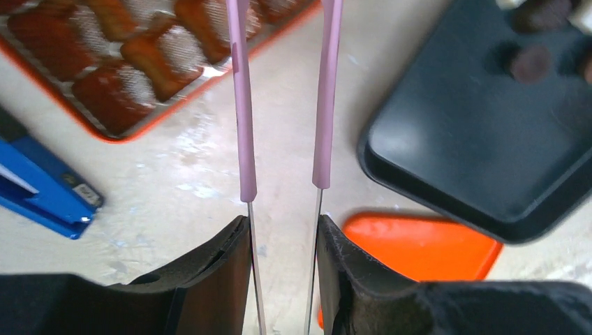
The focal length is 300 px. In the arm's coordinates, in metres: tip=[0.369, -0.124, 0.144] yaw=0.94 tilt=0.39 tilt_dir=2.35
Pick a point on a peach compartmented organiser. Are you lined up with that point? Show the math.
Peach compartmented organiser: at (124, 57)
Where the gripper would land: (281, 135)
Gap right in the picture ≈ -0.097 m
Gap up in the picture ≈ 0.069 m
Picture right, in the arm's axes = (cos(yaw), sin(yaw)) = (cos(0.94), sin(0.94)) = (0.590, 0.808)
Picture up, in the arm's axes = (-sin(yaw), cos(yaw)) = (-0.808, 0.590)
Move = gap right · picture right + gap up · picture up = -0.097 · (0.590, 0.808) + 0.069 · (-0.808, 0.590) = (-0.113, -0.038) m
Goal = tip + move = (0.369, -0.124) + (-0.113, -0.038) = (0.256, -0.162) m
Length of the move = √((-0.113)² + (-0.038)²) = 0.119 m
Lined up (within 0.02 m)? 0.119 ≥ 0.02, so no
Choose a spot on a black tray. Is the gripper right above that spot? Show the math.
Black tray: at (475, 141)
Where the gripper would land: (281, 135)
Gap right in the picture ≈ 0.182 m
Gap up in the picture ≈ -0.008 m
Picture right, in the arm's axes = (cos(yaw), sin(yaw)) = (cos(0.94), sin(0.94)) = (0.590, 0.808)
Picture up, in the arm's axes = (-sin(yaw), cos(yaw)) = (-0.808, 0.590)
Move = gap right · picture right + gap up · picture up = 0.182 · (0.590, 0.808) + (-0.008) · (-0.808, 0.590) = (0.114, 0.142) m
Goal = tip + move = (0.369, -0.124) + (0.114, 0.142) = (0.483, 0.018) m
Length of the move = √(0.114² + 0.142²) = 0.182 m
Lined up (within 0.02 m)? 0.182 ≥ 0.02, so no
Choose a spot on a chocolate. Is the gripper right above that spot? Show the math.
Chocolate: at (529, 68)
Where the gripper would land: (281, 135)
Gap right in the picture ≈ 0.207 m
Gap up in the picture ≈ 0.058 m
Picture right, in the arm's axes = (cos(yaw), sin(yaw)) = (cos(0.94), sin(0.94)) = (0.590, 0.808)
Picture up, in the arm's axes = (-sin(yaw), cos(yaw)) = (-0.808, 0.590)
Move = gap right · picture right + gap up · picture up = 0.207 · (0.590, 0.808) + 0.058 · (-0.808, 0.590) = (0.075, 0.201) m
Goal = tip + move = (0.369, -0.124) + (0.075, 0.201) = (0.444, 0.077) m
Length of the move = √(0.075² + 0.201²) = 0.215 m
Lined up (within 0.02 m)? 0.215 ≥ 0.02, so no
